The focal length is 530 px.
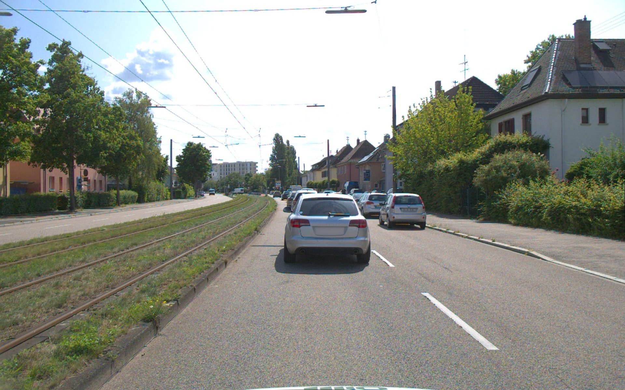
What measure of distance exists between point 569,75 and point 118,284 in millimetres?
32452

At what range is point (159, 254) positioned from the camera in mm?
11640

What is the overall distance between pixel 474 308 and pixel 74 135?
40.7m

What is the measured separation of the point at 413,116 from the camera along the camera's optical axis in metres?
44.4

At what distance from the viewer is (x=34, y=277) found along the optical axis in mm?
8458

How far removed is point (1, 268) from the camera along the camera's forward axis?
929 centimetres

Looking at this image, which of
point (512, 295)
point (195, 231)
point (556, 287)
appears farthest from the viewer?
point (195, 231)

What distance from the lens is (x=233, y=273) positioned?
980cm

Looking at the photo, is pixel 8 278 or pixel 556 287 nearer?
pixel 8 278

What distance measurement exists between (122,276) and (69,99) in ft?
119

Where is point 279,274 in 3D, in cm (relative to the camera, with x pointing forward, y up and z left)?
(980, -147, 72)

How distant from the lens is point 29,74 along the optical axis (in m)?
30.7

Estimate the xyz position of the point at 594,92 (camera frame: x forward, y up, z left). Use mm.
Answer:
(31642, 5710, -16689)

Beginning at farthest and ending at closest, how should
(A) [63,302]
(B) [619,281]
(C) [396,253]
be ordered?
1. (C) [396,253]
2. (B) [619,281]
3. (A) [63,302]

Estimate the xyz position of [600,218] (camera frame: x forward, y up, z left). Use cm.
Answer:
(1693, -82, -913)

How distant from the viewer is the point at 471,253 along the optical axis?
43.5 feet

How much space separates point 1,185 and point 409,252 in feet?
135

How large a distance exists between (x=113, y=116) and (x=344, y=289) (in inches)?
1671

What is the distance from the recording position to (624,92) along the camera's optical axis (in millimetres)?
31581

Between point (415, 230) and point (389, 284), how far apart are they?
1274cm

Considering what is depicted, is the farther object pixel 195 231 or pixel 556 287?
pixel 195 231

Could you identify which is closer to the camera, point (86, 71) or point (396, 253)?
point (396, 253)

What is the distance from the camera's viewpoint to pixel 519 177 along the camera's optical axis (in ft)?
86.9
